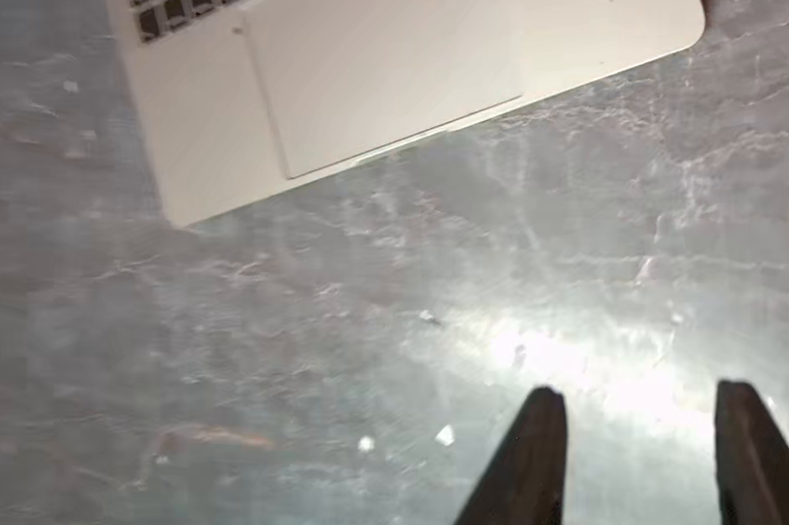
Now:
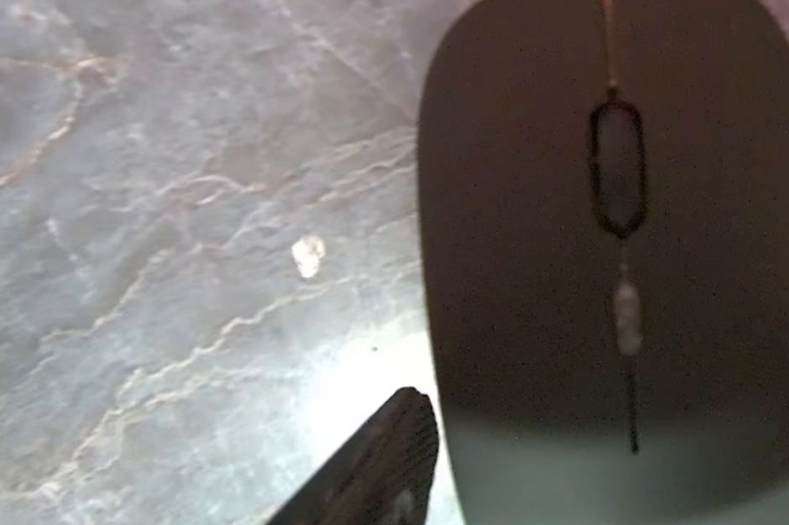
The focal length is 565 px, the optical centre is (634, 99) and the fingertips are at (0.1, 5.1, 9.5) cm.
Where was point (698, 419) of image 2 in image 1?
out of view
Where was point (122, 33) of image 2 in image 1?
out of view
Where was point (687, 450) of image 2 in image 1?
out of view
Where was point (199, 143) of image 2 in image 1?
out of view
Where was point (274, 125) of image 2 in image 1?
out of view
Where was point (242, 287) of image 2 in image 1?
out of view
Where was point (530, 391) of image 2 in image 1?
out of view
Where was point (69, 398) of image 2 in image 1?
[719, 129]
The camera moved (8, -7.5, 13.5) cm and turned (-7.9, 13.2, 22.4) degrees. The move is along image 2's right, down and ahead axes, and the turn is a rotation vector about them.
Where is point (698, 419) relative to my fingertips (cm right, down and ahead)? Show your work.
In image 1: out of view, so can't triangulate
Depth ~ 7.8 cm
Right of the camera ~ 0.9 cm
Down from the camera ~ 4.1 cm
From the fingertips = (right, down, depth) - fingertips = (0.9, 4.1, 7.8) - (0.1, 5.1, 9.5) = (0.8, -1.0, -1.7) cm
Would the fingertips close on that exact spot? maybe
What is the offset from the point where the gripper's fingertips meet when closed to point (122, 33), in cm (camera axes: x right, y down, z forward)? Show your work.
In image 1: out of view, so can't triangulate
Depth ~ 8.9 cm
Right of the camera = (x - centre x) * depth / focal length = (122 - 634) * 8.9 / 565 = -8.1 cm
Down from the camera = (y - centre y) * depth / focal length = (33 - 99) * 8.9 / 565 = -1.0 cm
From the fingertips = (right, down, depth) - fingertips = (-8.1, -1.0, 8.9) - (0.1, 5.1, 9.5) = (-8.2, -6.1, -0.6) cm
Would the fingertips close on that exact spot? no
